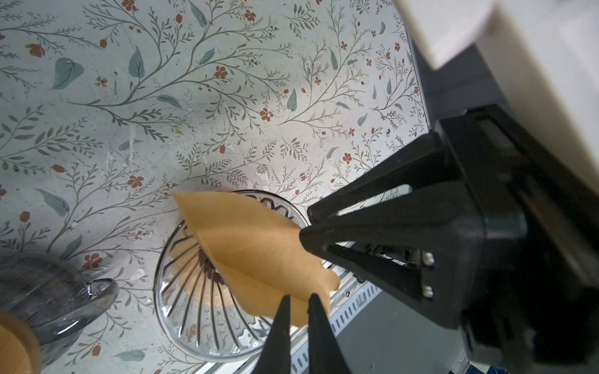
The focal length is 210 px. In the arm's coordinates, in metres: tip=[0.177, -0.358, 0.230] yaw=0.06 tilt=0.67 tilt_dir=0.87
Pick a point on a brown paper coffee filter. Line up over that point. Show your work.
Brown paper coffee filter: pixel (248, 239)
Where the gripper would land: (220, 227)
Gap right in the image ≈ -0.012 m, ignoring height (the point only appears right of the landing spot because of the viewpoint)
Gap up in the image ≈ 0.023 m, ignoring height (the point only appears below the landing spot because of the viewpoint)
Image right, in the arm's axes = (cos(yaw), sin(yaw)) = (cos(0.06), sin(0.06)) = (0.998, 0.060)
Image up, in the arm's axes = (-sin(yaw), cos(yaw)) = (-0.060, 0.998)
Move = gap right · image right + gap up · image up = -0.012 · (0.998, 0.060) + 0.023 · (-0.060, 0.998) = (-0.013, 0.022) m
Goal = tip + move = (0.177, -0.358) + (-0.013, 0.022) = (0.164, -0.336) m
Distance to move = √((-0.013)² + 0.022²) = 0.026 m
Already lined up (within 0.02 m)? 0.026 ≥ 0.02, so no
